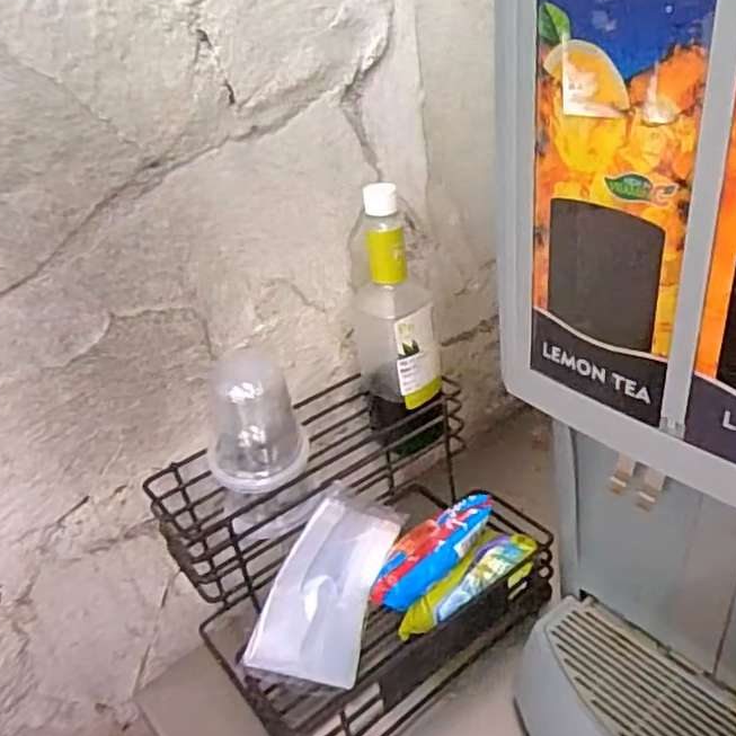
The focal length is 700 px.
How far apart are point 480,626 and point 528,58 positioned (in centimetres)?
49.7

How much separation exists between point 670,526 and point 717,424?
0.701 feet

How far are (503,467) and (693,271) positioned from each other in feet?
2.137

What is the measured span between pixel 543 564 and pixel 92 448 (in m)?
0.434

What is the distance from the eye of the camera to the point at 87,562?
2.162ft

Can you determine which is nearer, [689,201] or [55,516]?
[689,201]

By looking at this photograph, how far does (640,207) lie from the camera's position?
320mm

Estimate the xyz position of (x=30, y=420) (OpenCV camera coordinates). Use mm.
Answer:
(-264, 41, 584)

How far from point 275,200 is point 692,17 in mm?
444

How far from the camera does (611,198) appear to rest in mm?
332

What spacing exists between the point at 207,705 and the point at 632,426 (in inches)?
22.13

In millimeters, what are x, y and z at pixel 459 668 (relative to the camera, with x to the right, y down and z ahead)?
(86, 275, 645)

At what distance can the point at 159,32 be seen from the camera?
1.706 feet

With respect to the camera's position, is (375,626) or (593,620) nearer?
(593,620)

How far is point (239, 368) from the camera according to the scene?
59.1 cm

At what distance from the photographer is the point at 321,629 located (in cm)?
64.2

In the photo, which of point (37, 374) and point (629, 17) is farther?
point (37, 374)

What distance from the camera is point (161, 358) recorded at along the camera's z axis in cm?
63.4

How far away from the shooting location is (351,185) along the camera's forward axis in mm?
696

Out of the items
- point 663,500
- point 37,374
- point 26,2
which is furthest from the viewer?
point 37,374

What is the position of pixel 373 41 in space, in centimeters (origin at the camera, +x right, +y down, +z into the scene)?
(0.7, -30.4, 63.9)

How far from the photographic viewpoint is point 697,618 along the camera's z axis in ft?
1.760

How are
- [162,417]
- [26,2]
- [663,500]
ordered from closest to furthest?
[26,2] → [663,500] → [162,417]
